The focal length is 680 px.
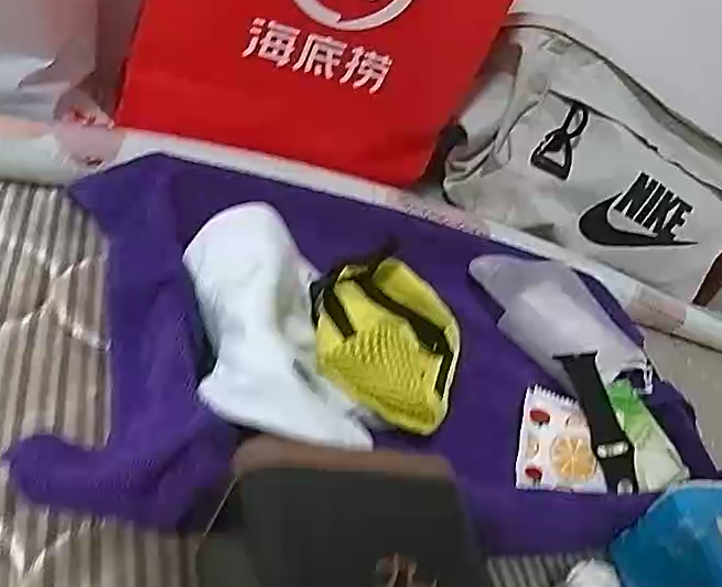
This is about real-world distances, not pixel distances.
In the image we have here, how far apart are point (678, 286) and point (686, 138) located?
0.14 meters

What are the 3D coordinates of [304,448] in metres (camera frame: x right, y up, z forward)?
(-0.016, -0.046, 0.197)

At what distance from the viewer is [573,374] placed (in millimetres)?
368

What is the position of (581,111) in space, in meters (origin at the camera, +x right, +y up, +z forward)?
(0.174, 0.148, 0.504)

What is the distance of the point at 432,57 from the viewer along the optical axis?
44.4 cm

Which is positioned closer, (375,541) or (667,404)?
(375,541)

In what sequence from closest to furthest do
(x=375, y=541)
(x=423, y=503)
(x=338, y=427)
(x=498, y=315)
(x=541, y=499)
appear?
(x=375, y=541) < (x=423, y=503) < (x=338, y=427) < (x=541, y=499) < (x=498, y=315)

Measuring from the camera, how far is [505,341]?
0.42 meters

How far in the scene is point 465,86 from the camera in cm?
46.8

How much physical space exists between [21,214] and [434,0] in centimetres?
28.5

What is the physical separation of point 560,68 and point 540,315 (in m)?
0.21

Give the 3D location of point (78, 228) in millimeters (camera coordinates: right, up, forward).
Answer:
(-144, 38, 331)

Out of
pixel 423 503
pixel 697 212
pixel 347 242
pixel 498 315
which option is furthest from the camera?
pixel 697 212

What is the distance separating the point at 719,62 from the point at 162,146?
2.012ft

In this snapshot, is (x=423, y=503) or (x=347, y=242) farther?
(x=347, y=242)

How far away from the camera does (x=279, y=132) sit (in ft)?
1.47

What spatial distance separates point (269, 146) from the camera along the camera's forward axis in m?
0.45

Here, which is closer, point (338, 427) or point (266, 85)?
point (338, 427)

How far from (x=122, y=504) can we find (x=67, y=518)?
1.14 inches

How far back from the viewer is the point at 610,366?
398 millimetres

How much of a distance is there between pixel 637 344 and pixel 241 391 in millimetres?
328

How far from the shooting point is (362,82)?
0.44 m

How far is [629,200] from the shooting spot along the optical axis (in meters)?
0.53
